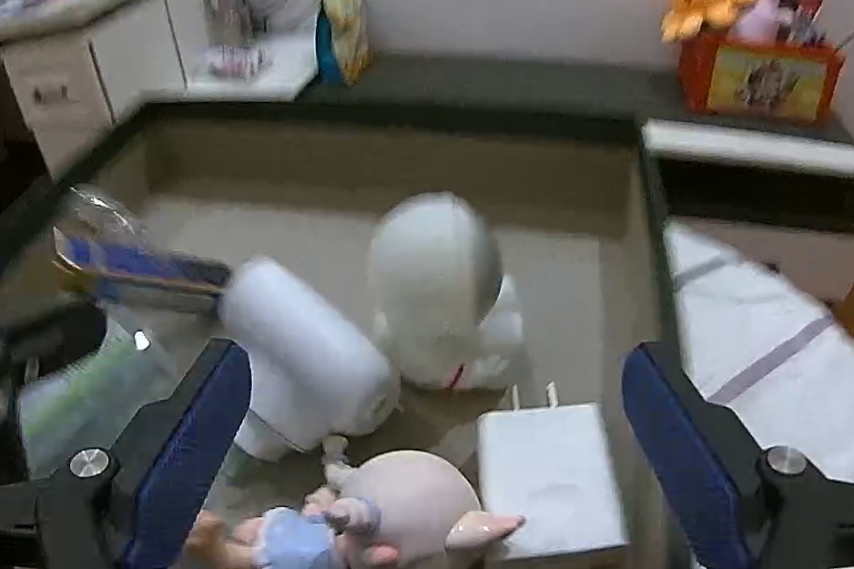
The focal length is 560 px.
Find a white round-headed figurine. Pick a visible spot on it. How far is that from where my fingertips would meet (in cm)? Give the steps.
Where the fingertips would meet: pixel (436, 356), depth ~ 12.9 cm
White round-headed figurine: pixel (446, 311), depth ~ 16.4 cm
Ahead = object depth - fingertip depth = 16.4 - 12.9 = 3.5 cm
Right of the fingertips ~ 0.3 cm
Down from the fingertips ~ -0.4 cm
Straight-line distance = sqrt(ahead**2 + right**2 + down**2) = sqrt(3.5**2 + 0.3**2 + (-0.4)**2) = 3.5 cm
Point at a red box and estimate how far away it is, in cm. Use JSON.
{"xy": [780, 81], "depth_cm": 93.0}
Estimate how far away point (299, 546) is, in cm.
12.2
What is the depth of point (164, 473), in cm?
6.9
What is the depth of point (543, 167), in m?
0.263
